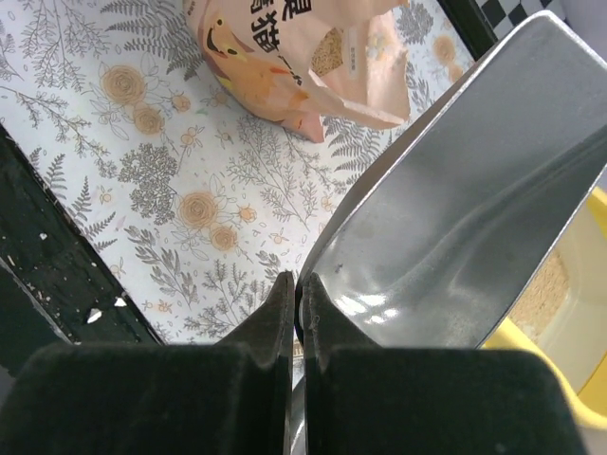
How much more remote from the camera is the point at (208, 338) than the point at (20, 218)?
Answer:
The depth offset of the point at (208, 338) relative to the point at (20, 218) is 66 millimetres.
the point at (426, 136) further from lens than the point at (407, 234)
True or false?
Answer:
False.
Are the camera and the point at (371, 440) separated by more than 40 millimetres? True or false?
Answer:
False.
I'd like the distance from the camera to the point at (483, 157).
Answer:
The depth of the point at (483, 157) is 140 millimetres.
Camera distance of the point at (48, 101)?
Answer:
The picture puts the point at (48, 101) at a depth of 355 millimetres.
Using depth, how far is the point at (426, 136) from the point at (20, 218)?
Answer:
As the crow flies, the point at (426, 136) to the point at (20, 218) is 384 millimetres.
